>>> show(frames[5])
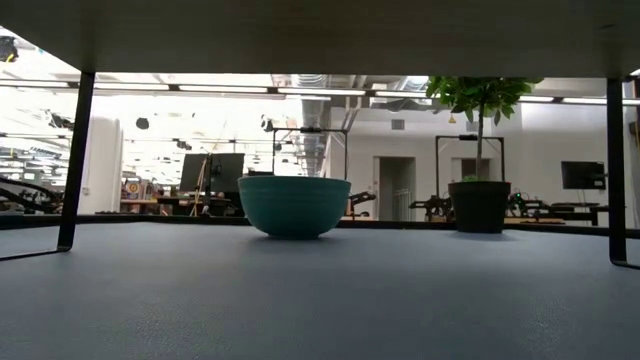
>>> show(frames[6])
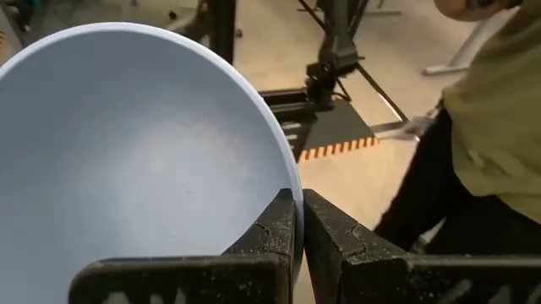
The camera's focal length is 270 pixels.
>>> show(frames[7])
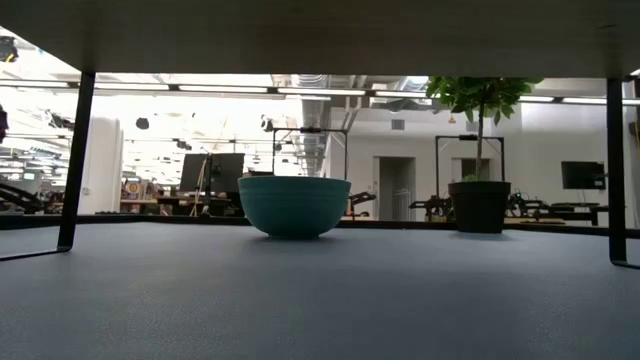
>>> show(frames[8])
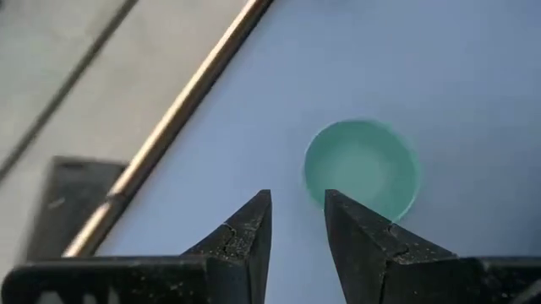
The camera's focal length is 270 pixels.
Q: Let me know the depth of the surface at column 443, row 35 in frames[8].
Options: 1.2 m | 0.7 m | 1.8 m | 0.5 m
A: 0.5 m
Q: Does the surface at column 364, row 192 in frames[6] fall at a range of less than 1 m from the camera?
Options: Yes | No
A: No
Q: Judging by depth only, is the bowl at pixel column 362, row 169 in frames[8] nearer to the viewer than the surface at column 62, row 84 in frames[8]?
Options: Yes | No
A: Yes
